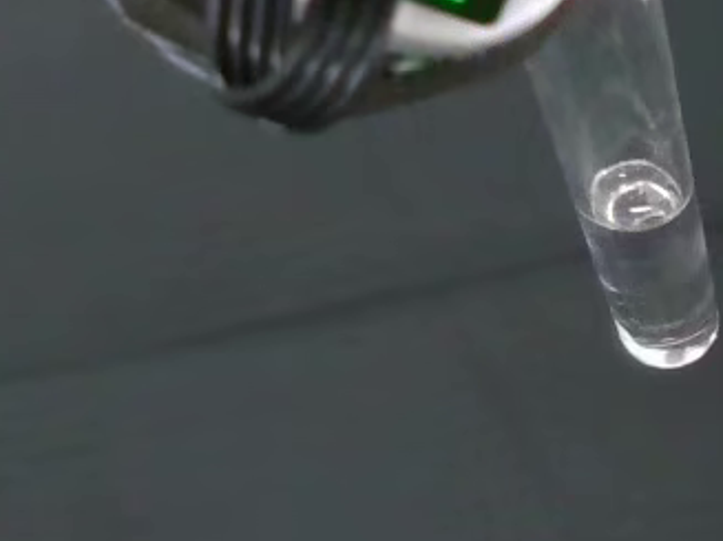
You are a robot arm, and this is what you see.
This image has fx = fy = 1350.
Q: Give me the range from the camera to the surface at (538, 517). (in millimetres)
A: 460 mm
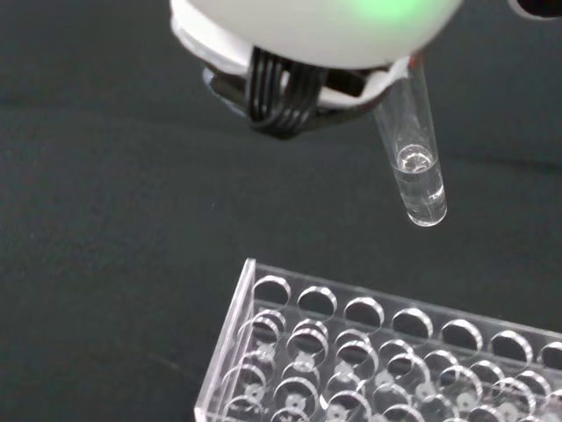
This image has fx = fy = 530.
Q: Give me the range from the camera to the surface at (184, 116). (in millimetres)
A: 455 mm
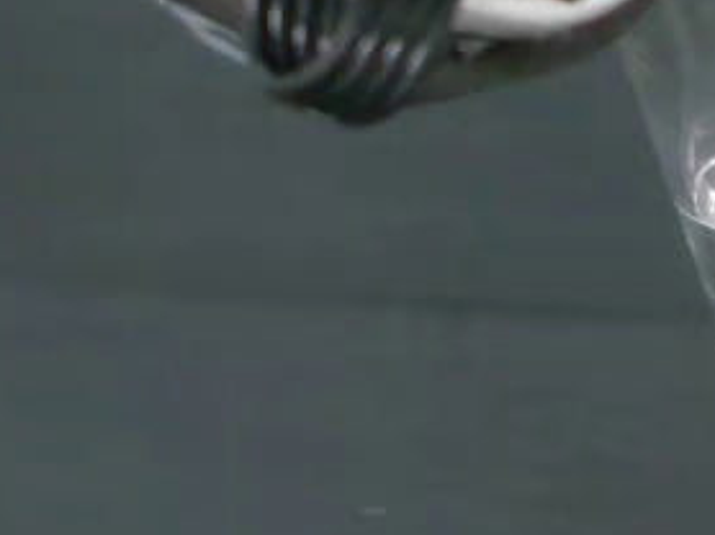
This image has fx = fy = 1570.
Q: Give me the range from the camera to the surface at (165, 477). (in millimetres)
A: 462 mm
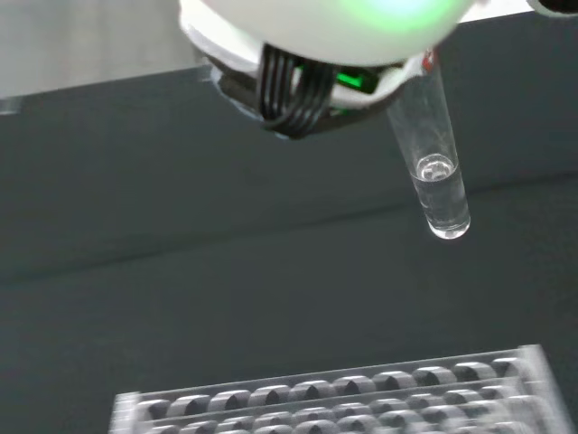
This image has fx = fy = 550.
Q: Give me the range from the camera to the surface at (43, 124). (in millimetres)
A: 667 mm
